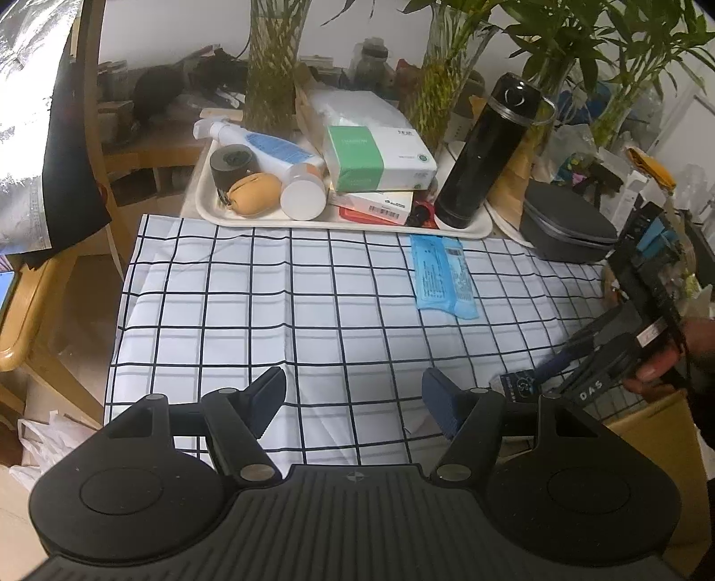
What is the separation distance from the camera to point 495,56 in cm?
77.5

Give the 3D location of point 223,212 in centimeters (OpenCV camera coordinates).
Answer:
(-16.4, -10.6, 38.0)

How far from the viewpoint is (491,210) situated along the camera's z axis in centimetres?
50.6

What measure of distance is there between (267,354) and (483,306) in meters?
0.27

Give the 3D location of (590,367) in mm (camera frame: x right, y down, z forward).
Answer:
(201, 59, 226)

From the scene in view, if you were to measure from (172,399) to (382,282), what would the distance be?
0.26 meters

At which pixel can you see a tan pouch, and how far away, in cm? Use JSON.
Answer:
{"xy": [254, 192], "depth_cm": 36.6}

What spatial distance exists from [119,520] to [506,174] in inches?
21.87

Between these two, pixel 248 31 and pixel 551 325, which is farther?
pixel 248 31

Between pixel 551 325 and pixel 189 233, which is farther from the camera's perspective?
pixel 551 325

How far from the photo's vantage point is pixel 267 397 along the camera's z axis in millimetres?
117

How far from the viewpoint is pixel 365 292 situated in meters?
0.37

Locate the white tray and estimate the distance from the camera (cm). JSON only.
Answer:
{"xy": [214, 214], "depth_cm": 37.3}

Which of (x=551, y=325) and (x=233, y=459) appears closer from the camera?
(x=233, y=459)

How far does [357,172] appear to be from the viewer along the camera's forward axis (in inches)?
14.92

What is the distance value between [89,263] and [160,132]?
0.50 meters

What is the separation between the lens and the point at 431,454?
27.9cm

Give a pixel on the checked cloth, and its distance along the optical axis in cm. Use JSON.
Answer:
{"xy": [267, 304], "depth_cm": 33.2}

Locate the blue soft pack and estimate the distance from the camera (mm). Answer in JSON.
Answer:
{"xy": [442, 275], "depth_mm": 396}

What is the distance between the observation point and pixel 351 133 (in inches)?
15.56

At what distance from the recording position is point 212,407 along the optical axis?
0.09m
